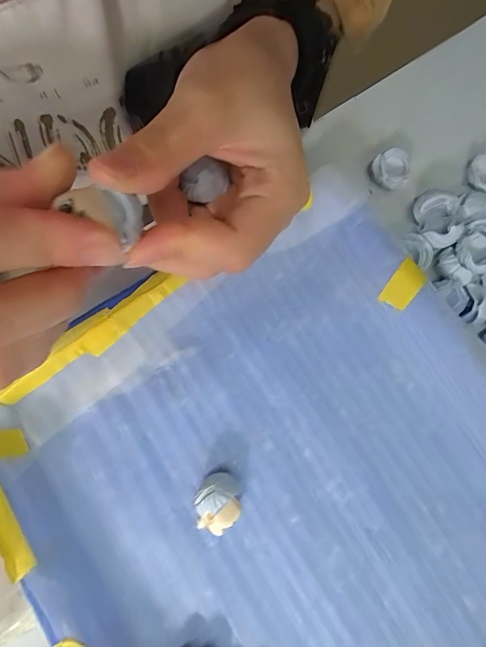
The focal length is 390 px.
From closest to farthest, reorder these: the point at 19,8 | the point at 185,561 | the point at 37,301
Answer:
the point at 37,301, the point at 19,8, the point at 185,561

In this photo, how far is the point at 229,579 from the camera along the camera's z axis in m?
0.205

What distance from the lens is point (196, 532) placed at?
0.689ft

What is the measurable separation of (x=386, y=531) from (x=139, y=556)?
0.435 ft

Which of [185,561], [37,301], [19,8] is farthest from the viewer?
[185,561]

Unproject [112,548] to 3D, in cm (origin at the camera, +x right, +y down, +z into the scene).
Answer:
(-7.0, 12.0, 20.9)

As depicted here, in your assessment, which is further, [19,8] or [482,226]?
[482,226]

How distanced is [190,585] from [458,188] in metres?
0.277

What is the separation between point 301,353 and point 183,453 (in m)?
0.088

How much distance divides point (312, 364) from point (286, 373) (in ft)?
0.054

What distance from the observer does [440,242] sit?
22.2 cm

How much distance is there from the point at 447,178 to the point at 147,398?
229 mm

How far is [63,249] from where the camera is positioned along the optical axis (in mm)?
114

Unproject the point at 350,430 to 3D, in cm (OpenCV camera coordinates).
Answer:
(6.1, 6.0, 22.1)

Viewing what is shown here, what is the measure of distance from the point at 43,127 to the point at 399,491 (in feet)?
0.894

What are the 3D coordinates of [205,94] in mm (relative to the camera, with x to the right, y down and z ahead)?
(-13, -80, 137)

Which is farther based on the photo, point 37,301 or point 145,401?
point 145,401

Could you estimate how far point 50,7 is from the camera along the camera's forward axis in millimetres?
161

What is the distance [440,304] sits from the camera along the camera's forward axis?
0.686 ft

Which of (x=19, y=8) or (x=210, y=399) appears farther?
(x=210, y=399)

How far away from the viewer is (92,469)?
8.60 inches

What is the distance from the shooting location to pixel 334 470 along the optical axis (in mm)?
215

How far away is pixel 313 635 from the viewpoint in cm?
20.1
